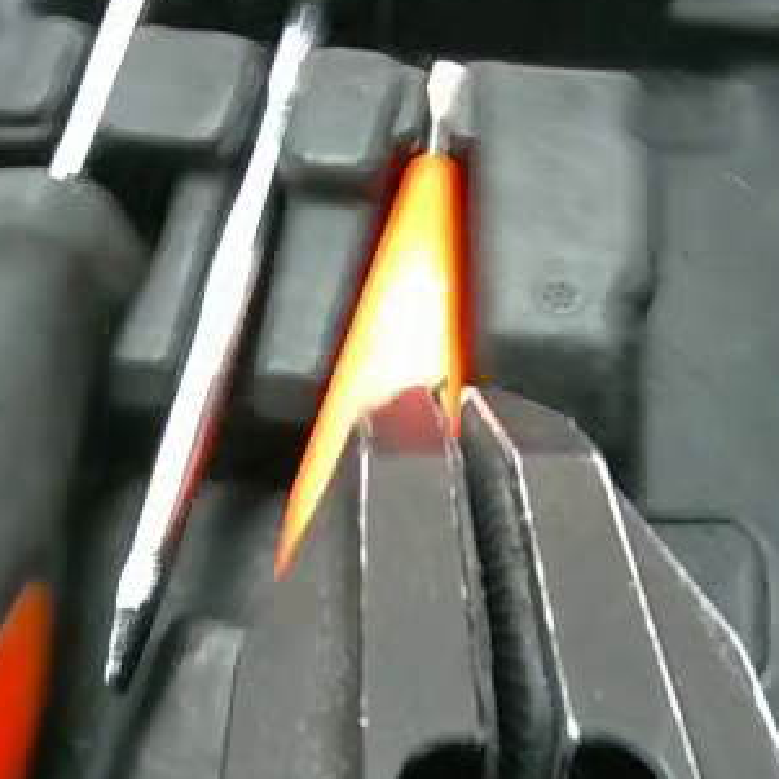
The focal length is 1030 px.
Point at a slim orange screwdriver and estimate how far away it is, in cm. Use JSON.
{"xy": [407, 335], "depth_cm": 10.6}
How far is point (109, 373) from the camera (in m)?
0.11
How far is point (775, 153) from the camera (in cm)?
14.3
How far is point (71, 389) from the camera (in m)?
0.10
